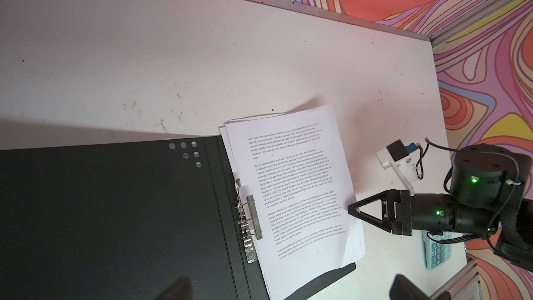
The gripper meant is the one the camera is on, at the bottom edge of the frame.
[INFO] the metal spine clip at (251, 231) along-axis offset from the fingertips: 20.3 cm
[INFO] sideways move to the metal spine clip at (251, 231): left 5.8 cm
